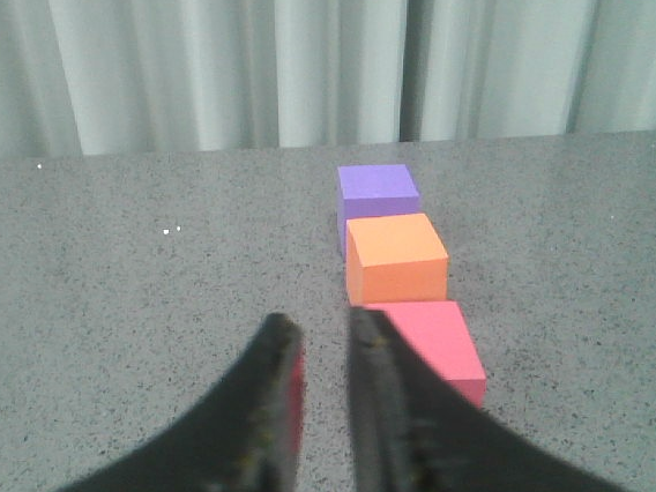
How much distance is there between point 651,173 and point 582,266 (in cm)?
21.3

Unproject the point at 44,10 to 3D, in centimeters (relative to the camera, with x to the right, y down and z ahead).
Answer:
(-30.7, -25.5, 60.4)

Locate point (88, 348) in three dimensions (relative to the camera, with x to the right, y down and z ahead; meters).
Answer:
(-0.166, 0.070, 0.397)

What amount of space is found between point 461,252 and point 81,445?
12.65 inches

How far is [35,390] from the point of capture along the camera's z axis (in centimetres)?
36.5

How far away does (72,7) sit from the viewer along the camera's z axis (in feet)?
1.909

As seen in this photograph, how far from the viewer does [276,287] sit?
0.454 metres

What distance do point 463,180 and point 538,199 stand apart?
0.079 m

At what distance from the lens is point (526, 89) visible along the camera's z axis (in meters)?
0.694

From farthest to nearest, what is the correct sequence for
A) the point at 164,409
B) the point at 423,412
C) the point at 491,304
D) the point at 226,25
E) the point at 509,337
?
1. the point at 226,25
2. the point at 491,304
3. the point at 509,337
4. the point at 164,409
5. the point at 423,412

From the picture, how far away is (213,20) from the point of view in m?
0.607

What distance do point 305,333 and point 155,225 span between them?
0.688 ft

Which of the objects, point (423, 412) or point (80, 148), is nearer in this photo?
point (423, 412)

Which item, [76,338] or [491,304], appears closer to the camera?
[76,338]

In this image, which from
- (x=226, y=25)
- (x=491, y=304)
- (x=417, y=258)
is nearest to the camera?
(x=417, y=258)

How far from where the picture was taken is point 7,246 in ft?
1.659

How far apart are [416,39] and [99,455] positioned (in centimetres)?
54.2

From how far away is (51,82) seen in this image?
65.6 cm

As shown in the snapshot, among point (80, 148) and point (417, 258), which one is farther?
point (80, 148)

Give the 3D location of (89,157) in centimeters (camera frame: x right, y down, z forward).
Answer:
(-28.0, -10.4, 66.2)

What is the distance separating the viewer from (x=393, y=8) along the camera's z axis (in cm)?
60.9

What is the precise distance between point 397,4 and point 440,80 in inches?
4.12

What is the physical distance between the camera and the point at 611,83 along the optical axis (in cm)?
71.6
